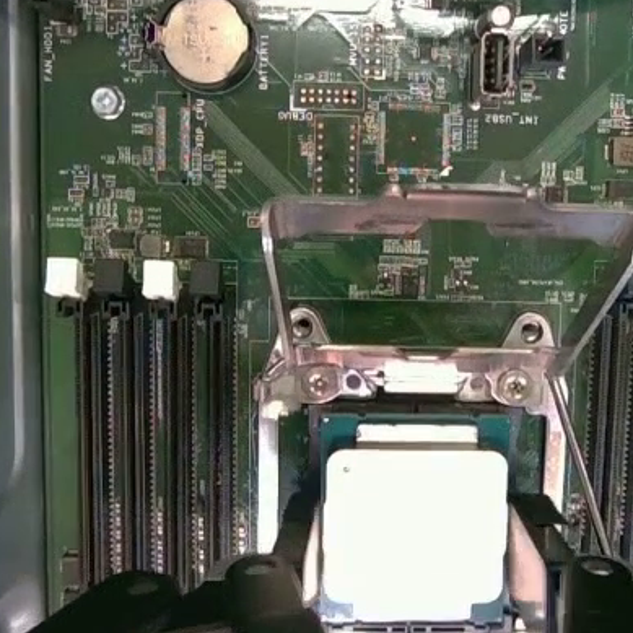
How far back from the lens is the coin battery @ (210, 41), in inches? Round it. 6 inches.
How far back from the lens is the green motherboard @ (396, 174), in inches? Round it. 6 inches.
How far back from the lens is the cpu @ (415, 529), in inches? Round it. 6 inches.
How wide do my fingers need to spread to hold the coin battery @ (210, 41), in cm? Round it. 2 centimeters.
